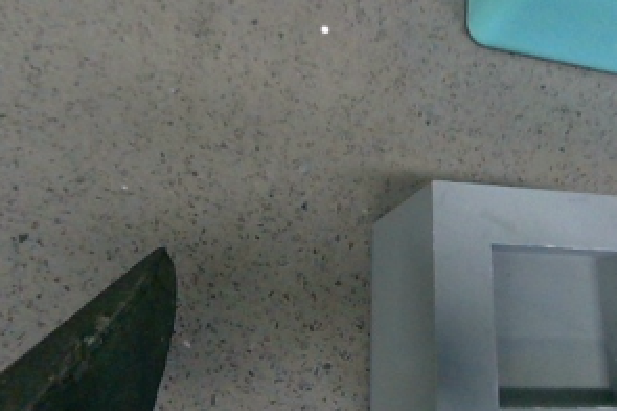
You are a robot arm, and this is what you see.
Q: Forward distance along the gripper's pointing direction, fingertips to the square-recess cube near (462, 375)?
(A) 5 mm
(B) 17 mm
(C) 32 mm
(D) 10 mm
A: C
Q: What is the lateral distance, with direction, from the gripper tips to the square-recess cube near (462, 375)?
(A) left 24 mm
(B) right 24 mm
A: B
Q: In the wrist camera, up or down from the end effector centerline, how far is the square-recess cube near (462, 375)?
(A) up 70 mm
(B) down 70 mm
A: B
